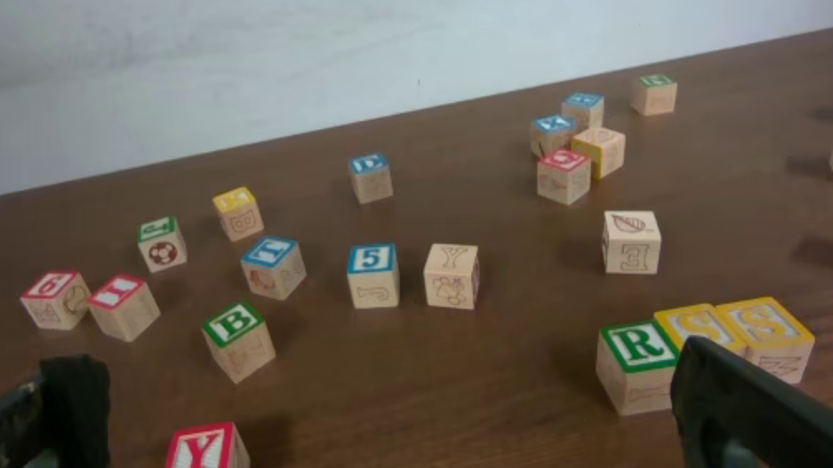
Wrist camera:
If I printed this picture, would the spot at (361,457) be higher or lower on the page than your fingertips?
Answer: In the picture, the spot at (361,457) appears lower than the fingertips.
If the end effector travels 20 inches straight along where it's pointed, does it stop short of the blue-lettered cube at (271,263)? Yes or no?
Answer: no
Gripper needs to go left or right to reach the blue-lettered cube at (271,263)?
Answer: Measured against the claw, the blue-lettered cube at (271,263) lies left.
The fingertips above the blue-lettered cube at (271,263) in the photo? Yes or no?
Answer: No.
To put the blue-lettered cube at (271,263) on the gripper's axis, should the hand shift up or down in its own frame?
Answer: To aim directly at the blue-lettered cube at (271,263), the end effector must shift, in its own frame, down.
